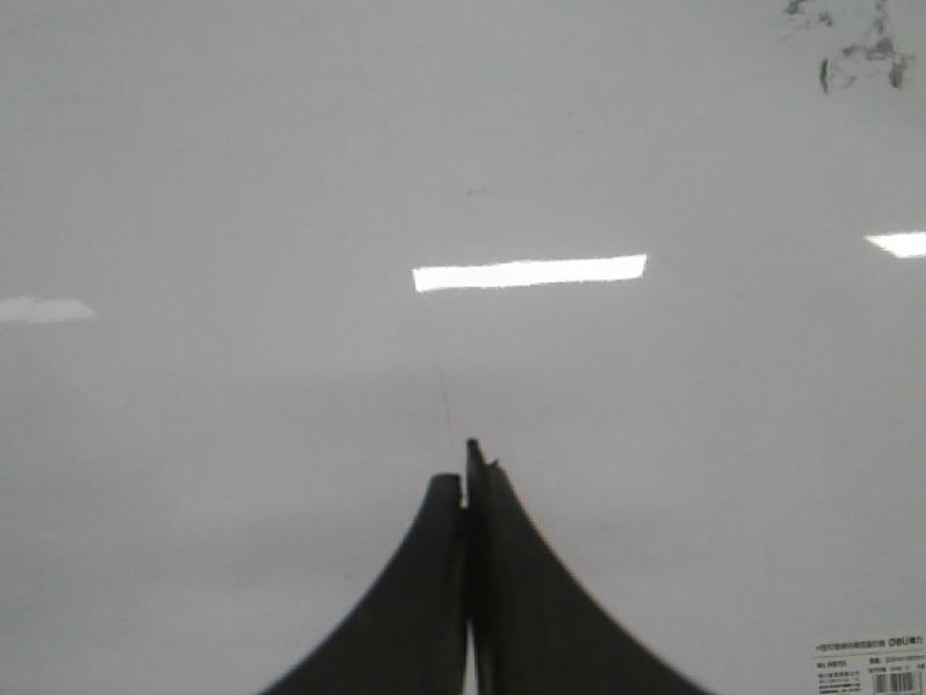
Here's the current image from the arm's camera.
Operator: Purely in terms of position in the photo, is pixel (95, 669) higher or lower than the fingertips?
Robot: Lower.
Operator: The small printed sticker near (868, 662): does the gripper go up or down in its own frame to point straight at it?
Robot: Down.
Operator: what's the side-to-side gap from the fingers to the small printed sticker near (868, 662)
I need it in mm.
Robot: 154 mm to the right.
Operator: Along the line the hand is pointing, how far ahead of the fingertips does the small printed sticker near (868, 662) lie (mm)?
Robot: 116 mm.
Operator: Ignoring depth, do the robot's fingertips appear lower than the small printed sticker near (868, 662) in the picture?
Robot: No.
